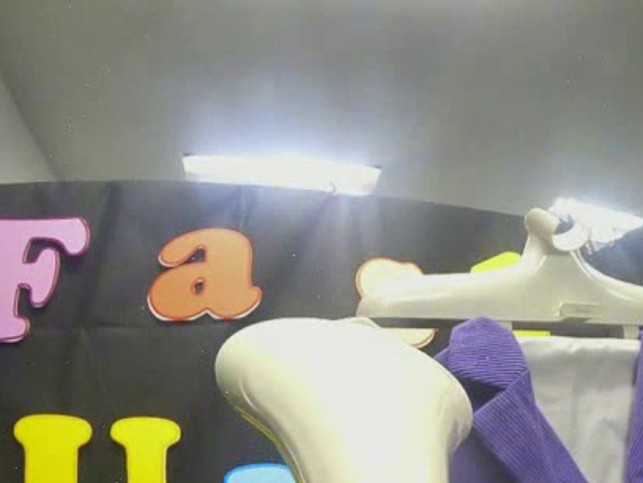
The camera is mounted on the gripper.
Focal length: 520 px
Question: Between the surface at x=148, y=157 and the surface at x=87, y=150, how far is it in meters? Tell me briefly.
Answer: It's about 0.4 m.

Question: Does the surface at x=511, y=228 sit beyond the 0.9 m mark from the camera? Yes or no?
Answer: Yes.

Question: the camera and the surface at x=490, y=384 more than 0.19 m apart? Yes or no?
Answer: Yes.

